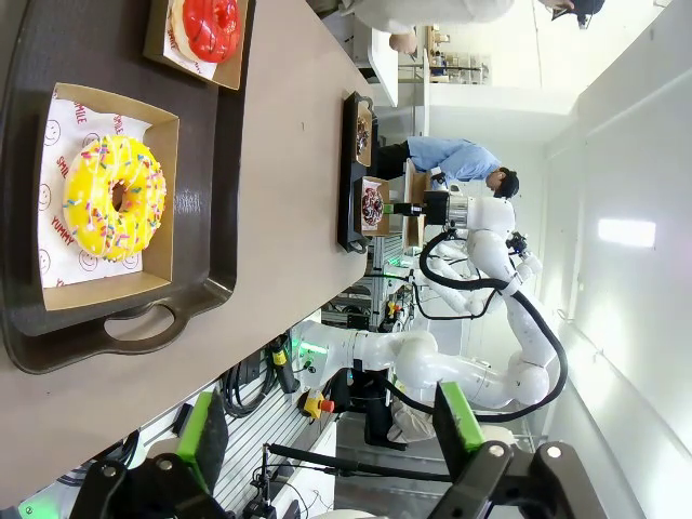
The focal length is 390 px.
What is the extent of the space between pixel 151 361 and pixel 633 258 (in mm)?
3487

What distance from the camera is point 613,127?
2.916 meters

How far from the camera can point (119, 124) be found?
0.856 ft

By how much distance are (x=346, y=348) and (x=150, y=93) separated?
0.905m

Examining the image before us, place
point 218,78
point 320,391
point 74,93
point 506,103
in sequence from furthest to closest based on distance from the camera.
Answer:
point 506,103 → point 320,391 → point 218,78 → point 74,93

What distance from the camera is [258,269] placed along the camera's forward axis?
560 mm

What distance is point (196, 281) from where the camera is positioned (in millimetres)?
408

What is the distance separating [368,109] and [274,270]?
58.7 centimetres

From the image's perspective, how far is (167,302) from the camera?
14.13 inches

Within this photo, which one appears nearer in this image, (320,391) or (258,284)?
(258,284)

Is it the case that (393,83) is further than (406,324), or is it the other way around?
(406,324)

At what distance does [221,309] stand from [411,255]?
2652mm

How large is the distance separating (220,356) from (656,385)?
9.793 ft

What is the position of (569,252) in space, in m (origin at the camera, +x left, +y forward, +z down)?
(-2.717, 4.079, -0.177)

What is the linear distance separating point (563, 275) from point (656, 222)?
1.936m

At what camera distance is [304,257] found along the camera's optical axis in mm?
736

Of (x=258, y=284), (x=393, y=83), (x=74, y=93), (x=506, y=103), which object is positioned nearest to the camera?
(x=74, y=93)

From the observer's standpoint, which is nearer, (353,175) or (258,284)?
(258,284)

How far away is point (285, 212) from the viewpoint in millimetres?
639

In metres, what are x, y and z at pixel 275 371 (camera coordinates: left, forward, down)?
(0.160, 0.957, 0.262)

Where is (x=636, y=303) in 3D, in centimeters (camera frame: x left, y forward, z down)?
(-239.7, 251.3, 28.8)

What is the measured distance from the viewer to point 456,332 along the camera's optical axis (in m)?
3.203

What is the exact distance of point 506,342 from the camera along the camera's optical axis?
438.0 centimetres
